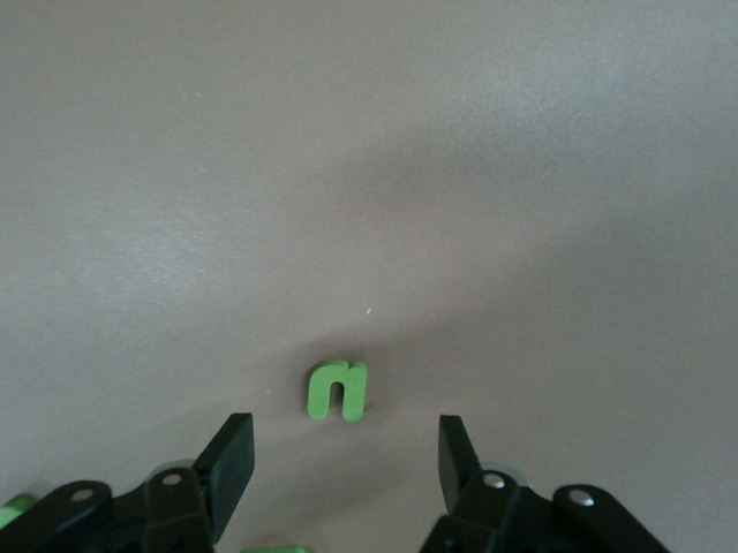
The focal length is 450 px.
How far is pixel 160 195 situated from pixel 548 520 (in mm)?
172

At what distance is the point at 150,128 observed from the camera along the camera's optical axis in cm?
17.4

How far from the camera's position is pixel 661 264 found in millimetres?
191

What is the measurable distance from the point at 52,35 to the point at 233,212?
93mm

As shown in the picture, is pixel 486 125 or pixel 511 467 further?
pixel 511 467

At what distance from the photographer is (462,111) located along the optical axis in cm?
17.8

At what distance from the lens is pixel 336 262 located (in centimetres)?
18.5

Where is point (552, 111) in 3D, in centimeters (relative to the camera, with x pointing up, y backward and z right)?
(6.9, -18.0, 7.3)

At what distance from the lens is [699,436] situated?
0.205m

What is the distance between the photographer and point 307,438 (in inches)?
7.74

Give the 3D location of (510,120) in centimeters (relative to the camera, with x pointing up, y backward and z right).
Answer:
(6.5, -18.0, 5.5)

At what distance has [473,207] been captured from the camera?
0.184 meters

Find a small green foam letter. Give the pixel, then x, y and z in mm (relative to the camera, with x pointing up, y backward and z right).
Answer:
[354, 391], at (-46, -188, -8)

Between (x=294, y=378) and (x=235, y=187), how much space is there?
8.3cm

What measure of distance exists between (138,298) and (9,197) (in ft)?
0.206

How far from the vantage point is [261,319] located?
0.188 metres

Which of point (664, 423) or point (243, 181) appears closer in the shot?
point (243, 181)
